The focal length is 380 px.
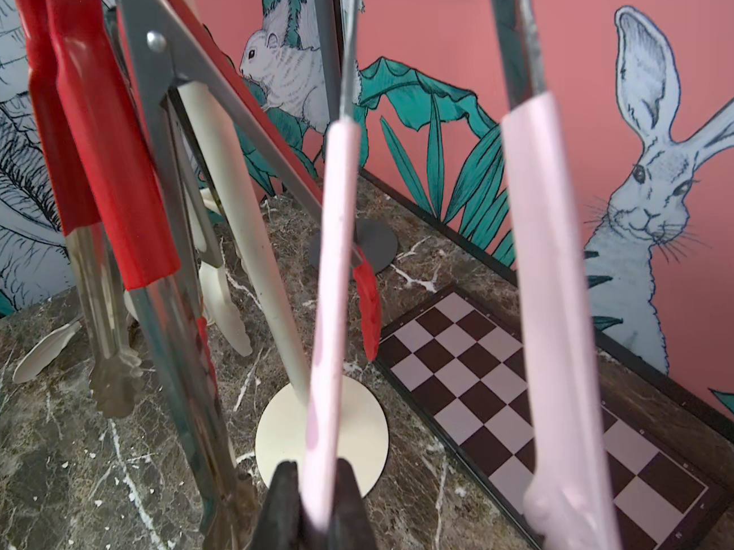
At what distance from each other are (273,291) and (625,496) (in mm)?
319

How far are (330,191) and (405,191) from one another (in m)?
0.66

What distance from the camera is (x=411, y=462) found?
0.39 m

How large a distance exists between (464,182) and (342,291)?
0.55 metres

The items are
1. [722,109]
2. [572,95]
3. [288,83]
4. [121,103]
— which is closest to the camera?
[121,103]

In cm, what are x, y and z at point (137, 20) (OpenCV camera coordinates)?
(-7.4, -7.6, 10.9)

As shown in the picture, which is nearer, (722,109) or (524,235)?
(524,235)

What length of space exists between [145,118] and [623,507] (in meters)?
0.41

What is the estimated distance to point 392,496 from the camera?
0.37m

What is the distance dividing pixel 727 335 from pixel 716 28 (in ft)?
0.82

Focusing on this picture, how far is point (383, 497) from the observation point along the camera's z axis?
366 mm

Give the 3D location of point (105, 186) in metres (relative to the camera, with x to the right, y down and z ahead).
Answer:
(-0.096, -0.030, 0.124)

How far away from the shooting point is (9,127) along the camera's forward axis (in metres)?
0.46

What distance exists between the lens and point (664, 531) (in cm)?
32.6

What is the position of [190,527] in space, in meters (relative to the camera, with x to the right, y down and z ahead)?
(-0.170, 0.225, 0.346)

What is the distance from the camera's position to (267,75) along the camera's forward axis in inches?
25.82

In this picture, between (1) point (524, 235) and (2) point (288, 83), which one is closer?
(1) point (524, 235)

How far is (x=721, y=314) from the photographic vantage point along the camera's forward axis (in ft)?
1.33

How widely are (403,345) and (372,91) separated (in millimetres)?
451

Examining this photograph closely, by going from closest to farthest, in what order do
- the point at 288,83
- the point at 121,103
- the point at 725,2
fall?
the point at 121,103 < the point at 725,2 < the point at 288,83

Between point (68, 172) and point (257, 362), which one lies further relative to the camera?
point (257, 362)

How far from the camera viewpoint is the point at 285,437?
1.312ft

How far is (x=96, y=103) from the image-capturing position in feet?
0.38
